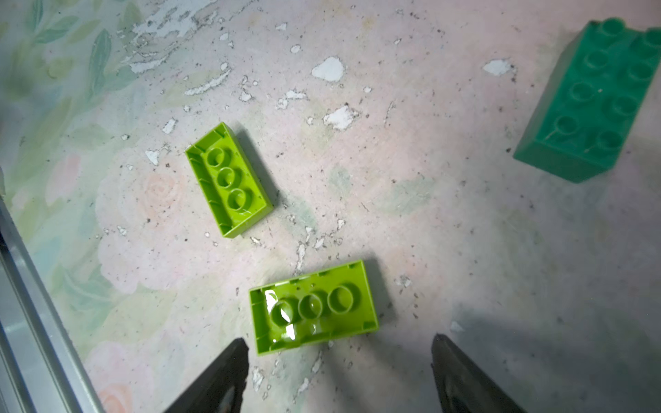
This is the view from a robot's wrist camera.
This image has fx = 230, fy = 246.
Query: After the dark green lego at (590, 103) and the upturned lime lego at (313, 308) trade places, the dark green lego at (590, 103) ends up on which side of where it started in the image, left or right?
[1] right
[2] left
Result: 2
Query: If the hand sits mid-frame, which side of it, right or left, has more room to spare because of the dark green lego at (590, 103)?
[1] left
[2] right
Result: 1
